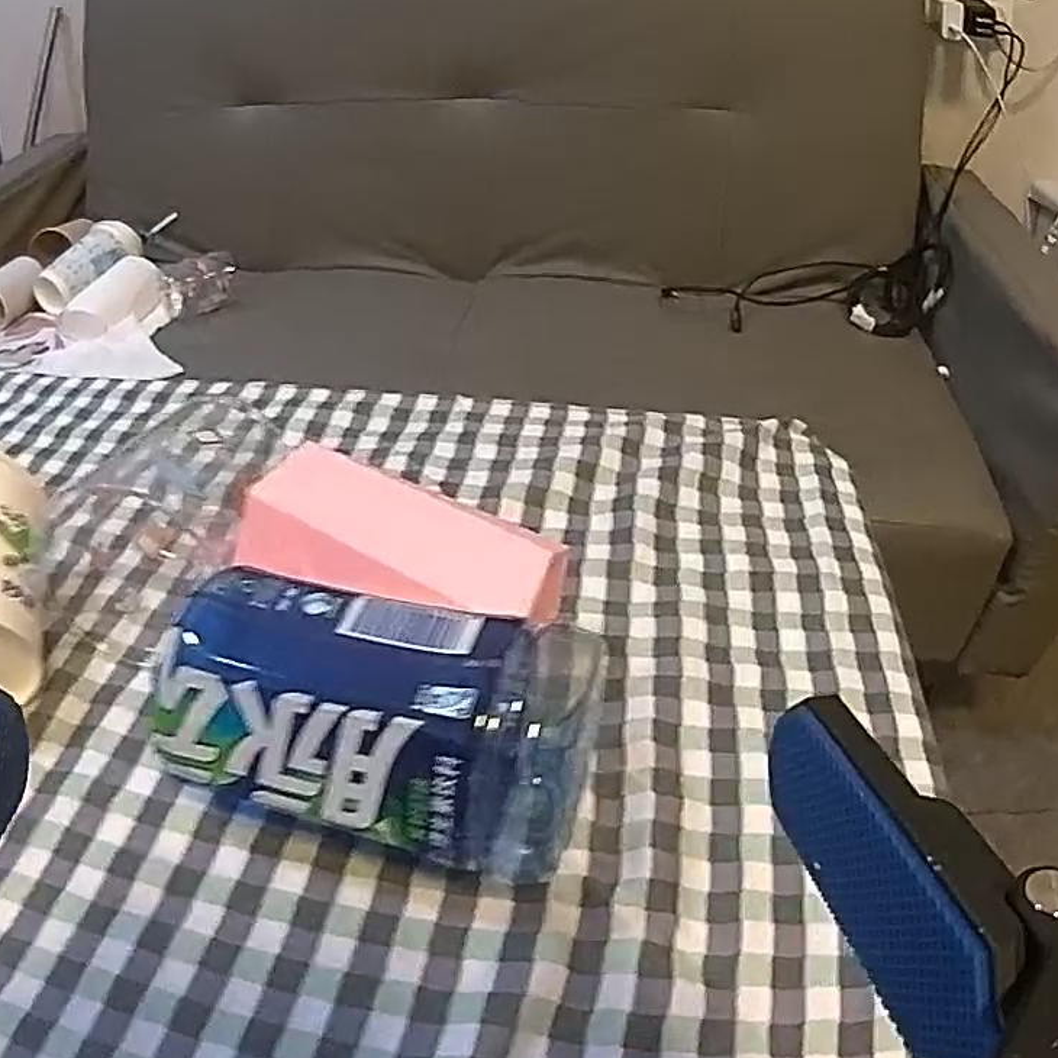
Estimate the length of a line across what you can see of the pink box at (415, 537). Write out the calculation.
Physical size ≈ 10.1 cm
Edges: (247, 497), (563, 573)
Apparent size = sqrt((563 - 247)^2 + (573 - 497)^2) = 325 px
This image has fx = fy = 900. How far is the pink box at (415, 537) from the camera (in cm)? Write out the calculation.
Depth = focal length * physical size / apparent size = 900 * 10.1 / 325 = 28.0 cm
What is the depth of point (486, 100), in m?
1.063
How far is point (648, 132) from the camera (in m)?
1.025
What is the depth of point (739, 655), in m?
0.290
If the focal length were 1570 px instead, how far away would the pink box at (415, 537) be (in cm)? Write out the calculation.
Depth = focal length * physical size / apparent size = 1570 * 10.1 / 325 = 48.8 cm
